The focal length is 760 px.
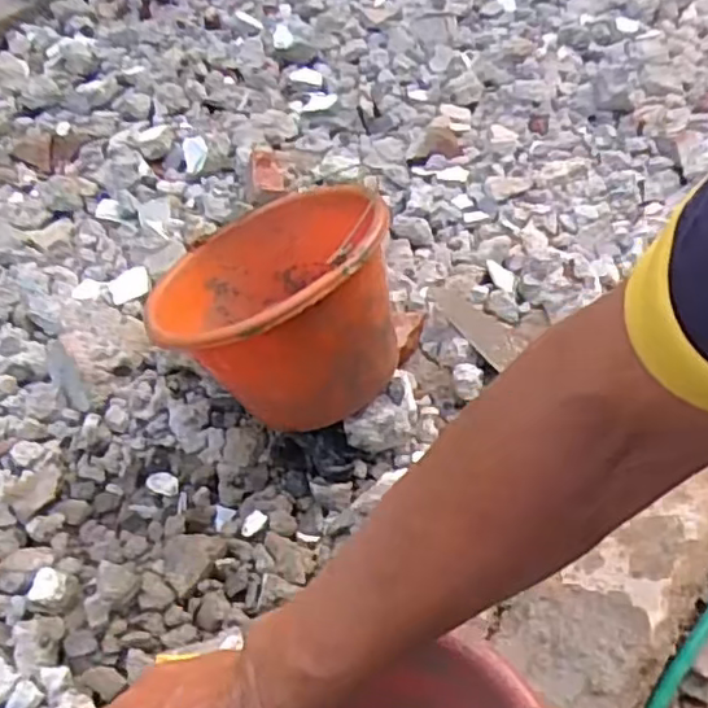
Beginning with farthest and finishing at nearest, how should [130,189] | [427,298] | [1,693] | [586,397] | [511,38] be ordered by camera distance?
1. [511,38]
2. [130,189]
3. [427,298]
4. [1,693]
5. [586,397]

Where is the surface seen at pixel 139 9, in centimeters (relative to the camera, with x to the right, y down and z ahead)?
(-36.6, -58.6, 131.4)

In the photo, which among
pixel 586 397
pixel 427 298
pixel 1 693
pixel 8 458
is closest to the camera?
pixel 586 397

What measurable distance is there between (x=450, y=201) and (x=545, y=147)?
18.4 cm

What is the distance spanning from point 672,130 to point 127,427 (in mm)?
871

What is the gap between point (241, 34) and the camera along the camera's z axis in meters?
1.25

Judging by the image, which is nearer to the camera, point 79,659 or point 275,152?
point 79,659

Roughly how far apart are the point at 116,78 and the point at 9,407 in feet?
2.06

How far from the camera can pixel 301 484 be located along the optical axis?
723mm

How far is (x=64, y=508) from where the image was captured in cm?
71.0

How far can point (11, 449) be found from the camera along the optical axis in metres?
0.76

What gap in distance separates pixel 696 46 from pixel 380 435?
3.221 ft

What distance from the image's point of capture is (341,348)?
2.275ft

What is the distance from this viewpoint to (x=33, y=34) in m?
1.26

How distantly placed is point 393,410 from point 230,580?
21.6 centimetres

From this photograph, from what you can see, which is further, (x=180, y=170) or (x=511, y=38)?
(x=511, y=38)

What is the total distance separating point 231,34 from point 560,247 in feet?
2.16

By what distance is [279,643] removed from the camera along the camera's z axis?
0.36 m

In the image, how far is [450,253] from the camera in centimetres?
98.2

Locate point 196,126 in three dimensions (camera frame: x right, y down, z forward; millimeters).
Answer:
(-232, -334, 1130)

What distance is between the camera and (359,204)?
74.3 cm

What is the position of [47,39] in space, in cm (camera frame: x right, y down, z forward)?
(-50.2, -51.4, 125.5)

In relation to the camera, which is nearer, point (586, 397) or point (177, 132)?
point (586, 397)
